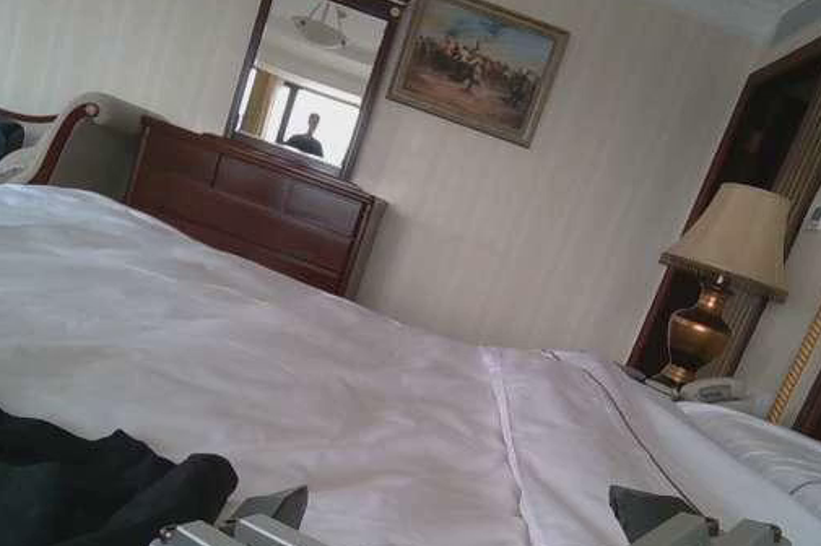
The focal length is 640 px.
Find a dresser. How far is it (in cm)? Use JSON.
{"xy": [269, 210], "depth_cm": 302.2}
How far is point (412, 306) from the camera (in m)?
3.572
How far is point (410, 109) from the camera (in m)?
3.375
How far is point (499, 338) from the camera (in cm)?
358.5
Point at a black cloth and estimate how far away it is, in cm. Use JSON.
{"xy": [38, 517], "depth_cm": 33.8}
